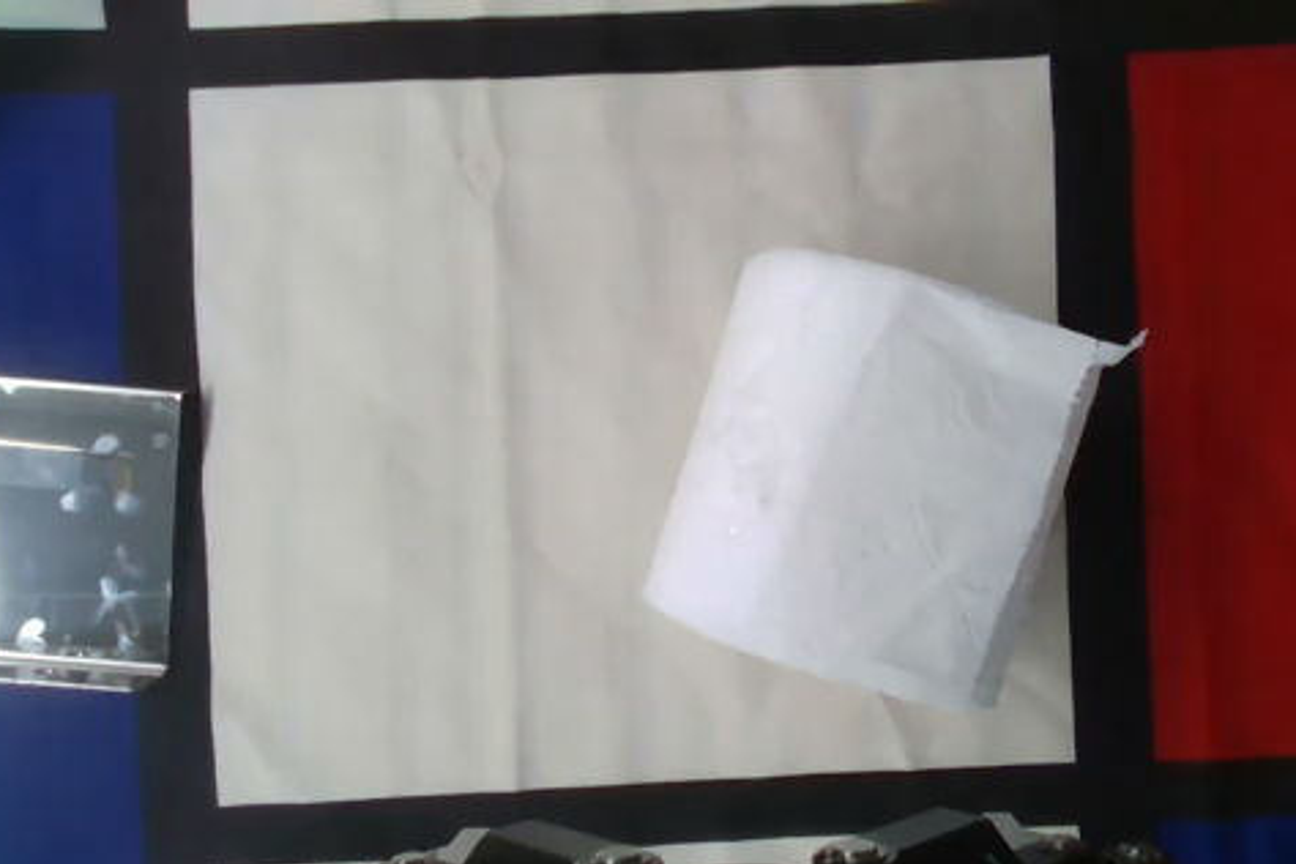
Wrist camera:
<question>How much jaw opening does the white toilet paper @ (900, 395) require?</question>
<answer>100 millimetres</answer>
<question>Give me the range from the camera to the white toilet paper @ (900, 395).</question>
<answer>Estimated at 320 millimetres.</answer>
